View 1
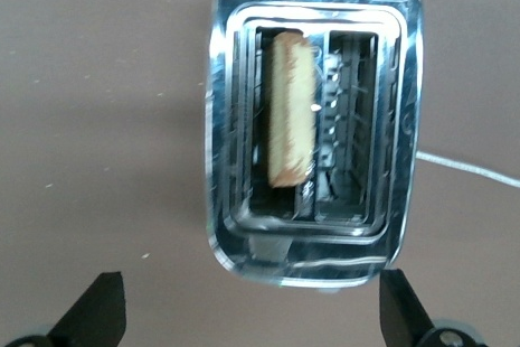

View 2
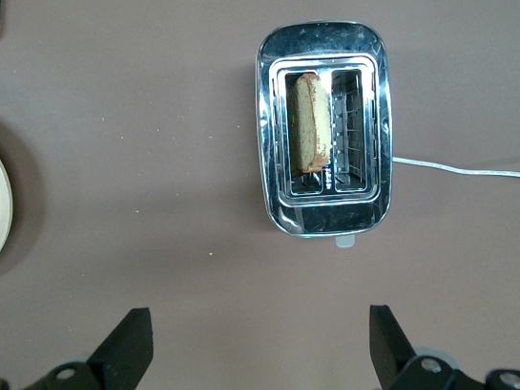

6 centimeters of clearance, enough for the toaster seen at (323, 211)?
no
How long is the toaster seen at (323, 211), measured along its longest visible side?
Around 24.3 centimeters long.
